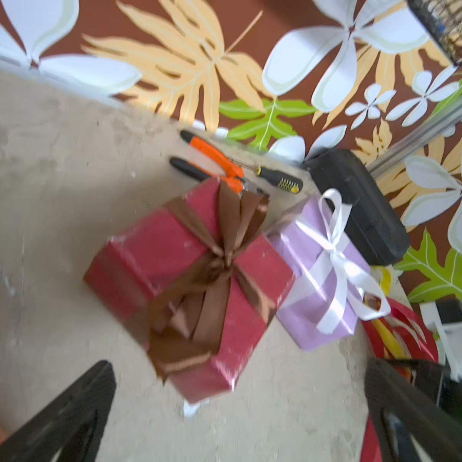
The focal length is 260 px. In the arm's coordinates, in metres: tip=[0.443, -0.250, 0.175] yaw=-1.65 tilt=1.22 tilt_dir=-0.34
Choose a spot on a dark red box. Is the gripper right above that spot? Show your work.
Dark red box: pixel (146, 255)
Where the gripper would land: (125, 411)
Error right in the image: about -0.028 m (as if seen from straight overhead; perspective puts the point's pixel right of the landing spot)
Error up in the image: about 0.080 m
Image right, in the arm's axes = (cos(yaw), sin(yaw)) = (cos(-1.65), sin(-1.65)) = (-0.079, -0.997)
Image up, in the arm's axes = (-sin(yaw), cos(yaw)) = (0.997, -0.079)
Move = error right * image right + error up * image up = -0.028 * (-0.079, -0.997) + 0.080 * (0.997, -0.079) = (0.082, 0.022) m
Goal = tip + move = (0.443, -0.250) + (0.082, 0.022) = (0.525, -0.228) m
Distance to move = sqrt(0.082^2 + 0.022^2) = 0.085 m
Lined up (within 0.02 m)? 0.085 >= 0.02, so no
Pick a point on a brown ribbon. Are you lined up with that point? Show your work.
Brown ribbon: pixel (188, 310)
Where the gripper would land: (125, 411)
Error right in the image: about 0.007 m
Error up in the image: about 0.051 m
Image right, in the arm's axes = (cos(yaw), sin(yaw)) = (cos(-1.65), sin(-1.65)) = (-0.079, -0.997)
Image up, in the arm's axes = (-sin(yaw), cos(yaw)) = (0.997, -0.079)
Move = error right * image right + error up * image up = 0.007 * (-0.079, -0.997) + 0.051 * (0.997, -0.079) = (0.050, -0.011) m
Goal = tip + move = (0.443, -0.250) + (0.050, -0.011) = (0.493, -0.261) m
Distance to move = sqrt(0.050^2 + (-0.011)^2) = 0.051 m
Lined up (within 0.02 m)? 0.051 >= 0.02, so no
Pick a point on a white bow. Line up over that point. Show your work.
White bow: pixel (334, 243)
Where the gripper would land: (125, 411)
Error right in the image: about 0.184 m
Error up in the image: about 0.168 m
Image right, in the arm's axes = (cos(yaw), sin(yaw)) = (cos(-1.65), sin(-1.65)) = (-0.079, -0.997)
Image up, in the arm's axes = (-sin(yaw), cos(yaw)) = (0.997, -0.079)
Move = error right * image right + error up * image up = 0.184 * (-0.079, -0.997) + 0.168 * (0.997, -0.079) = (0.153, -0.197) m
Goal = tip + move = (0.443, -0.250) + (0.153, -0.197) = (0.596, -0.447) m
Distance to move = sqrt(0.153^2 + (-0.197)^2) = 0.249 m
Lined up to begin with (within 0.02 m)? 0.249 >= 0.02, so no
